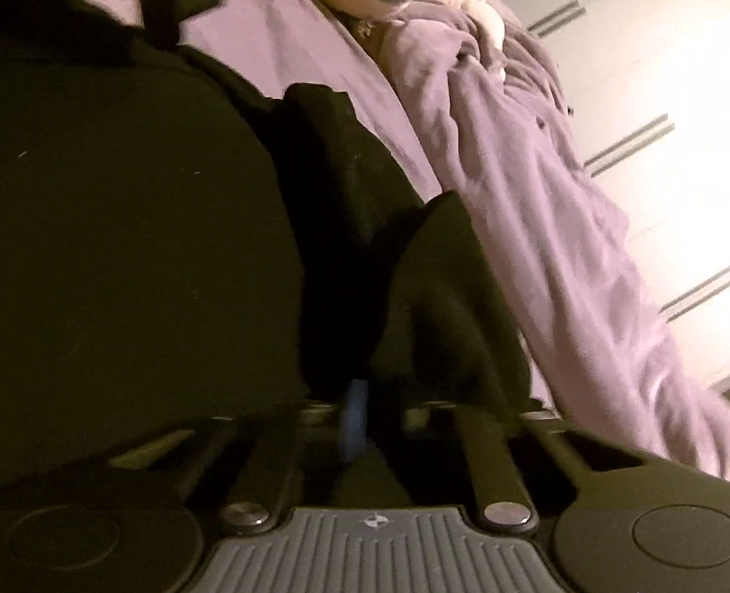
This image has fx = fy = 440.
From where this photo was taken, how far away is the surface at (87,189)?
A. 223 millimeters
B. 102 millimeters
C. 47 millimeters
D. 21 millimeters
B
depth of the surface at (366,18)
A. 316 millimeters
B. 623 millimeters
B
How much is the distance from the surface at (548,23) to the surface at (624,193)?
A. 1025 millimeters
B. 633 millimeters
A
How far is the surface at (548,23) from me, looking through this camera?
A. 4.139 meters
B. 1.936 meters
B
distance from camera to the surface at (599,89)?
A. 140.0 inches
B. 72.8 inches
B
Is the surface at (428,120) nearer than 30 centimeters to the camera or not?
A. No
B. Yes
A
